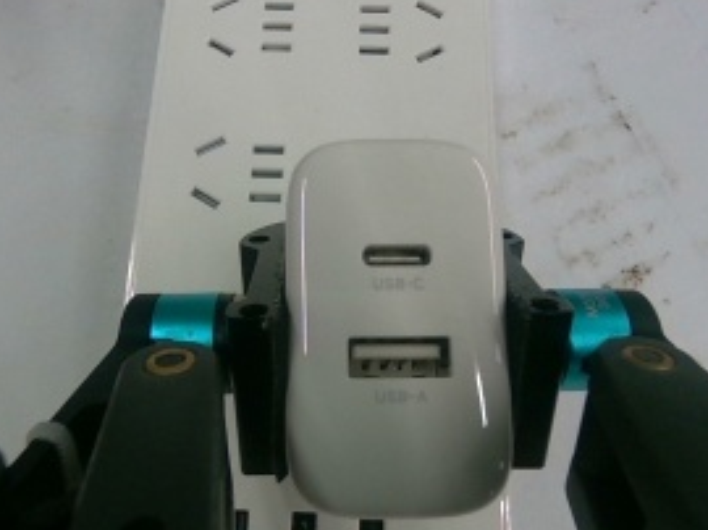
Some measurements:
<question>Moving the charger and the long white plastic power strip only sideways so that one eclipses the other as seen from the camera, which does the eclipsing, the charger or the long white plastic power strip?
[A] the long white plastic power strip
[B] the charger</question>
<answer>[B] the charger</answer>
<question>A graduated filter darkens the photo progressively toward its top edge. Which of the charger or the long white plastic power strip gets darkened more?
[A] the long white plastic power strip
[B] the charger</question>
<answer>[A] the long white plastic power strip</answer>
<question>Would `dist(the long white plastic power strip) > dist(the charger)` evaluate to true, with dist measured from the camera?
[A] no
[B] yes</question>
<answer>[B] yes</answer>
